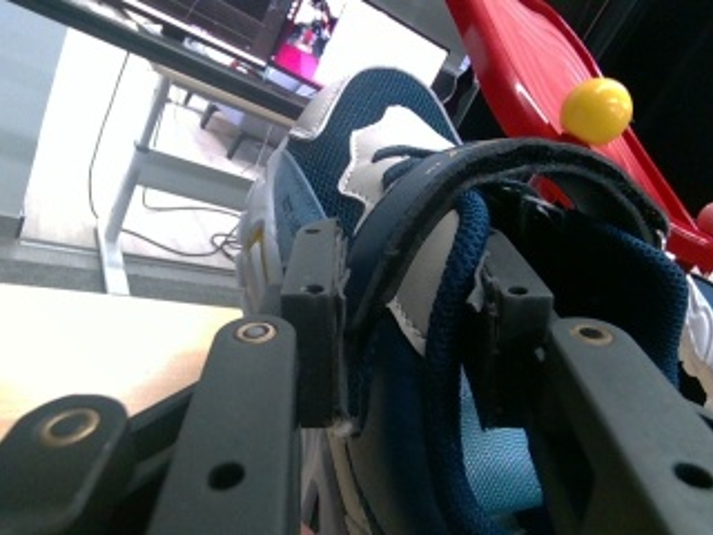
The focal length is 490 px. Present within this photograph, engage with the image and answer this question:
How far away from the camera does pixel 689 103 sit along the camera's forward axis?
4.395ft

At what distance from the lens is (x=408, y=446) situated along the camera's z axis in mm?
88

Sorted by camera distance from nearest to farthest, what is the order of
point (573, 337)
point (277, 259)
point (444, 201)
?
point (573, 337)
point (444, 201)
point (277, 259)

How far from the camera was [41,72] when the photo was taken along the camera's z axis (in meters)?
1.33

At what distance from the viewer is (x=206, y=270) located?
6.398 ft

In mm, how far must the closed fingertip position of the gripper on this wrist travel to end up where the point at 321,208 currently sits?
35

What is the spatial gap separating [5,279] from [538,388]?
163.3 centimetres

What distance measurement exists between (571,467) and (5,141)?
1.71 metres

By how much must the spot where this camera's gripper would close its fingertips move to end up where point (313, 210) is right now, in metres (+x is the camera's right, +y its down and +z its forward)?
(-0.019, -0.011, 0.029)

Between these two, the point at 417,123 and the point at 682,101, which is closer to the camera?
the point at 417,123

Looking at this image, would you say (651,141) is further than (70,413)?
Yes

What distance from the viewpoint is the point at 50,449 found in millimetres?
56

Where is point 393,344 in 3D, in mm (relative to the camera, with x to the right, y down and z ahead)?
(7, 14, 91)

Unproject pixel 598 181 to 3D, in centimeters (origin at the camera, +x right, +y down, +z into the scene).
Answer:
(4.9, -1.8, 9.7)

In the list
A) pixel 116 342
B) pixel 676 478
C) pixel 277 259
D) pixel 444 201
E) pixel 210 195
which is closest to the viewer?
pixel 676 478

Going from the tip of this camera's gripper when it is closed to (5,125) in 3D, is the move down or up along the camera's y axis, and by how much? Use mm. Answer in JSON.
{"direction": "up", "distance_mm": 391}

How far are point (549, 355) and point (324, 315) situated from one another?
37 mm

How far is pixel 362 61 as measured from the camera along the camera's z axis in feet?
6.12

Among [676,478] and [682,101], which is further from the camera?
[682,101]

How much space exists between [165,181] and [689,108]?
1.69 m

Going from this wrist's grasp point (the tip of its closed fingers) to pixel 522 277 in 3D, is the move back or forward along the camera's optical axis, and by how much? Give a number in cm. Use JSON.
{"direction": "back", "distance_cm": 2.3}

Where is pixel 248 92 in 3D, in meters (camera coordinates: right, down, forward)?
(-0.239, -0.389, 1.076)

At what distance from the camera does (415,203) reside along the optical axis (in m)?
0.09

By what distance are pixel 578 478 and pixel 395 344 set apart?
37mm

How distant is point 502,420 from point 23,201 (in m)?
1.77

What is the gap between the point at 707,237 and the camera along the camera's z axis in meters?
0.35

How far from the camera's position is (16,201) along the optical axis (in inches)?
58.30
